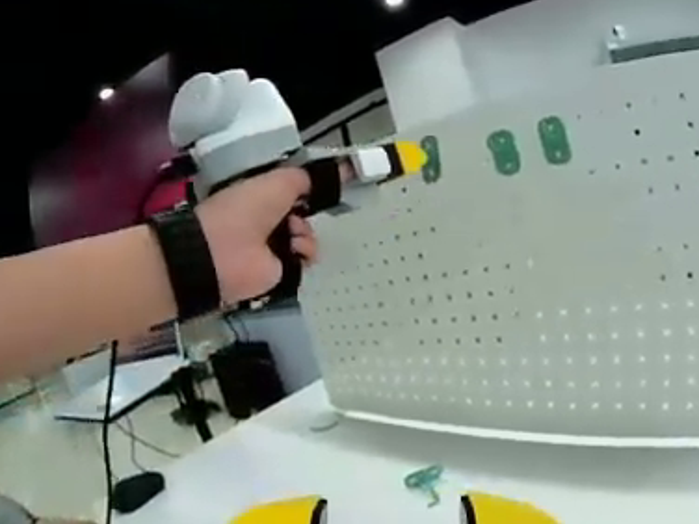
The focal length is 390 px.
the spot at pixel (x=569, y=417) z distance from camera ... 34 cm
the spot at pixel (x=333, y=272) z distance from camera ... 55 cm
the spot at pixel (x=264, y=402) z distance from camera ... 266 cm
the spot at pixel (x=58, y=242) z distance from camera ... 80 cm
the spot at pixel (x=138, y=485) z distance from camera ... 45 cm
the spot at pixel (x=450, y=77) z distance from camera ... 256 cm
